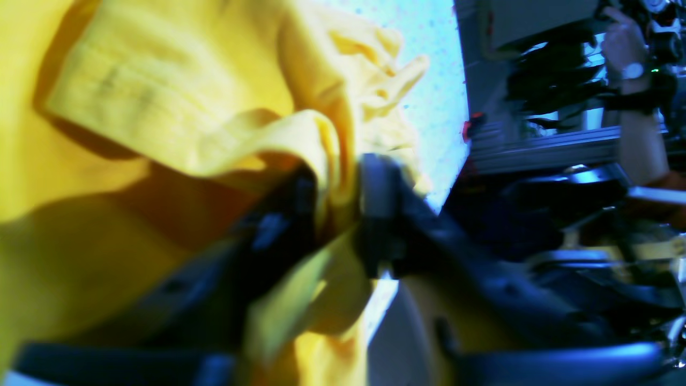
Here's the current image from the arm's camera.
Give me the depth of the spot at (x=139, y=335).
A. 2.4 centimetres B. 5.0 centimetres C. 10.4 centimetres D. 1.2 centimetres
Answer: B
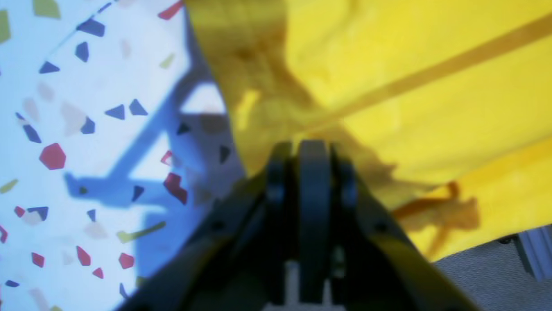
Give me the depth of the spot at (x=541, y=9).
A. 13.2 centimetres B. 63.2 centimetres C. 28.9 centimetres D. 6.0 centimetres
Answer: A
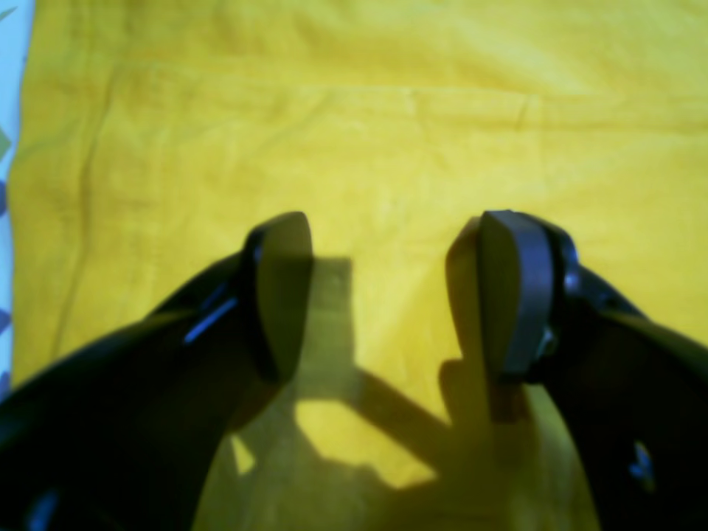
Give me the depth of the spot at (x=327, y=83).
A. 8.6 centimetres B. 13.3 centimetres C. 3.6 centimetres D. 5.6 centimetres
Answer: B
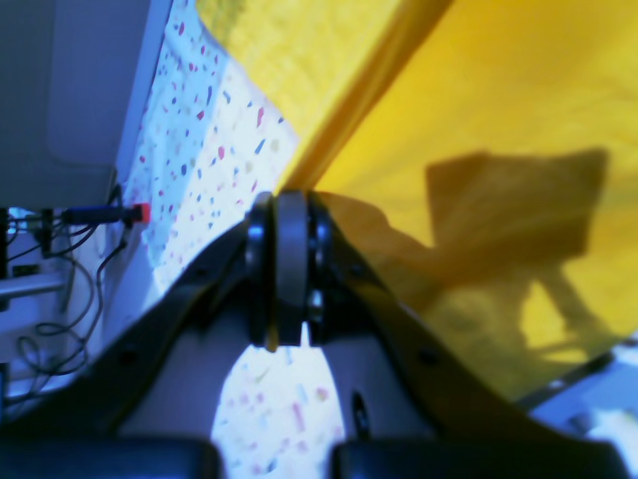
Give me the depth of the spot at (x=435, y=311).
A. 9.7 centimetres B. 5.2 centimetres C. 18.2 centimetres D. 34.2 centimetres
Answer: C
